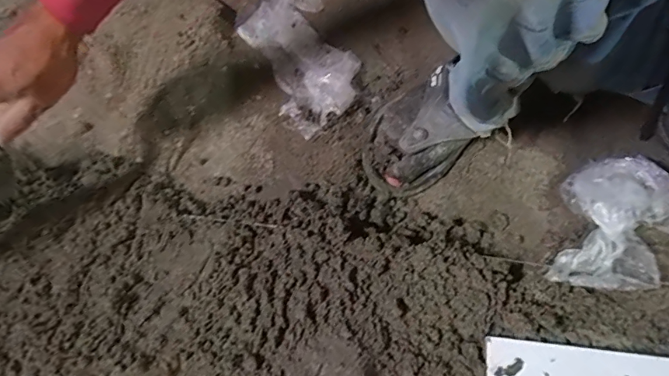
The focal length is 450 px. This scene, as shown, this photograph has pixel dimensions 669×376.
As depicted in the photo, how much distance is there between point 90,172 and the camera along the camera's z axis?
57.4 cm

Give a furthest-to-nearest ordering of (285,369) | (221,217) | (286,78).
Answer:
(286,78), (221,217), (285,369)

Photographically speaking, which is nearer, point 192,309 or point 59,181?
point 192,309

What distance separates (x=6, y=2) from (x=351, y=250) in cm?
67.4

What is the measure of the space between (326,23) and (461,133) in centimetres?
27.2

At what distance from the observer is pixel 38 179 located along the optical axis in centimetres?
56.0

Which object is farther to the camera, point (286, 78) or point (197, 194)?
point (286, 78)

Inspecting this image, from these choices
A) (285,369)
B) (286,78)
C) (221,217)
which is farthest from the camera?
(286,78)

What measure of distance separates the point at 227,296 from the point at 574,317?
0.364 m

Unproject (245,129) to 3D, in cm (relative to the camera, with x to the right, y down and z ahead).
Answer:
(-11.7, -7.9, 59.5)

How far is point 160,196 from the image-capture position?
1.782ft

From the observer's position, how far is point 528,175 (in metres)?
0.546

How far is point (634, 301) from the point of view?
0.476 meters

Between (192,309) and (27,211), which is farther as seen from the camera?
(27,211)

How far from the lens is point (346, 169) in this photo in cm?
55.7

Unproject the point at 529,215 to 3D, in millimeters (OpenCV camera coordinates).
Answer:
(234, 32, 531)

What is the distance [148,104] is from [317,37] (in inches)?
9.90

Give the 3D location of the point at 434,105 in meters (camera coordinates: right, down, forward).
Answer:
(0.121, -0.100, 0.529)

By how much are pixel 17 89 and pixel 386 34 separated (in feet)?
1.461

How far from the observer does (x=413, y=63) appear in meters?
0.614

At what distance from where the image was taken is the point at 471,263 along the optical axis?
490 millimetres

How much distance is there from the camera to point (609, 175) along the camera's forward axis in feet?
1.684

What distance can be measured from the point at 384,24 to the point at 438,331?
0.426m
